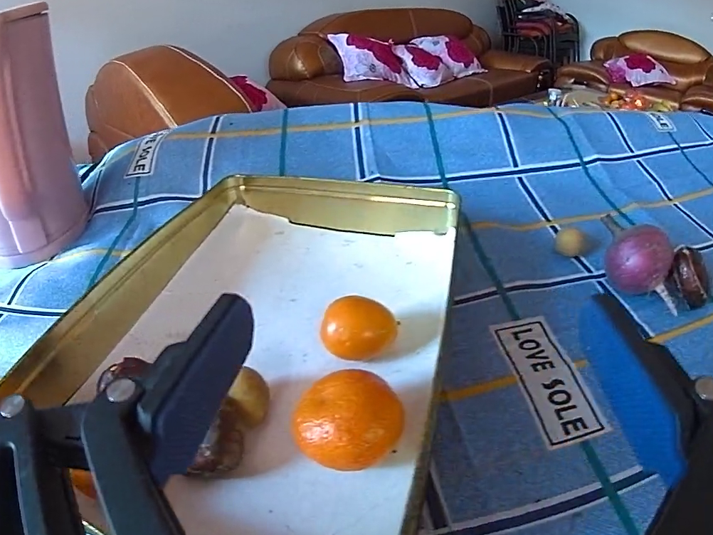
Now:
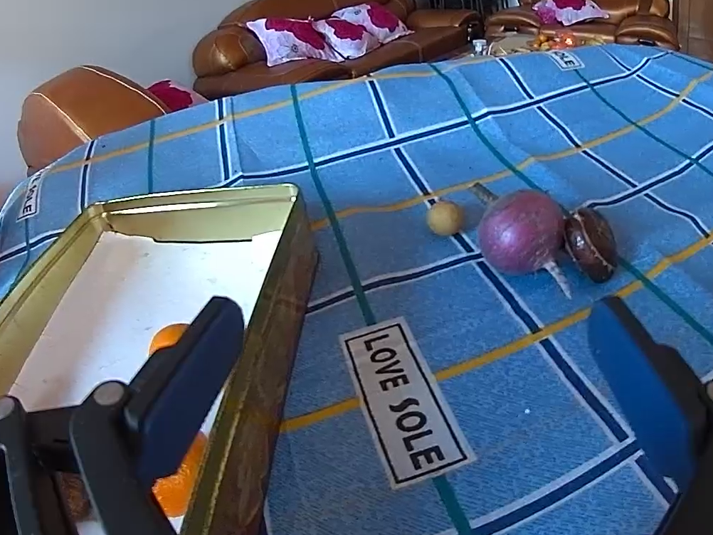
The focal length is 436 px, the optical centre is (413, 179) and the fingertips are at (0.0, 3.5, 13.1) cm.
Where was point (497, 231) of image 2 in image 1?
[626, 254]
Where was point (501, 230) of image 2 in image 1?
[629, 254]
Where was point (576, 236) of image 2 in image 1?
[683, 267]
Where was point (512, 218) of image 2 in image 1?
[639, 245]
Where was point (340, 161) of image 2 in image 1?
[470, 179]
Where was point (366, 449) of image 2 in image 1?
[524, 417]
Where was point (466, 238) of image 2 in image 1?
[585, 261]
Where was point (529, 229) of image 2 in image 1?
[651, 256]
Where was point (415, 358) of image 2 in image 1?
[556, 349]
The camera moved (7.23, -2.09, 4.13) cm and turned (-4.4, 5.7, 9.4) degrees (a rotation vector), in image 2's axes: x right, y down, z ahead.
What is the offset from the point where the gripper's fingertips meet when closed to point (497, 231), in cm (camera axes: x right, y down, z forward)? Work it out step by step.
Same point in image 1: (626, 254)
Lens distortion: too large to triangulate
Depth ≈ 23.4 cm
Right of the camera = (x − centre x) × depth ÷ focal length = (497 − 413) × 23.4 ÷ 436 = 4.5 cm
Down from the camera = (y − centre y) × depth ÷ focal length = (231 − 179) × 23.4 ÷ 436 = 2.8 cm
From the fingertips = (right, down, depth) − fingertips = (4.5, 2.8, 23.4) − (0.0, 3.5, 13.1) = (4.5, -0.7, 10.3) cm
Would the fingertips close on that exact spot? no
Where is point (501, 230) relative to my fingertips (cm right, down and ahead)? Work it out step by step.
Same point in image 1: (629, 254)
Lens distortion: too large to triangulate
Depth ≈ 23.2 cm
Right of the camera = (x − centre x) × depth ÷ focal length = (501 − 413) × 23.2 ÷ 436 = 4.7 cm
Down from the camera = (y − centre y) × depth ÷ focal length = (230 − 179) × 23.2 ÷ 436 = 2.7 cm
From the fingertips = (right, down, depth) − fingertips = (4.7, 2.7, 23.2) − (0.0, 3.5, 13.1) = (4.7, -0.8, 10.1) cm
Would the fingertips close on that exact spot? no
